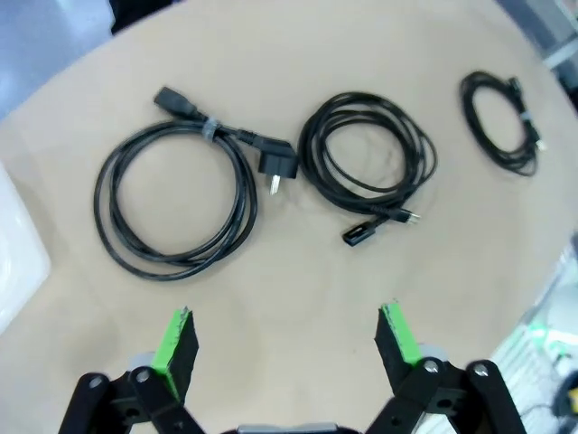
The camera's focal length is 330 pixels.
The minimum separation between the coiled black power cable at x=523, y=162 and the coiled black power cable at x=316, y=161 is 7cm.
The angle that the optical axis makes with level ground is 77 degrees.
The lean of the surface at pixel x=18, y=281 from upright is 76 degrees.
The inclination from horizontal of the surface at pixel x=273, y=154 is 11 degrees.
